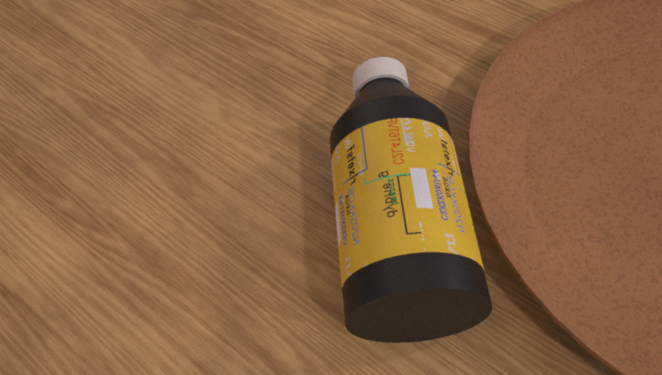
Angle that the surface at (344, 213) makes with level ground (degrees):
61°
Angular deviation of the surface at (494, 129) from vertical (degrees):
65°
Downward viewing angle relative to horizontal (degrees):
56°
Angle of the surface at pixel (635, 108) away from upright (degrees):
90°
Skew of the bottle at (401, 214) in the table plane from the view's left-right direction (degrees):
86°
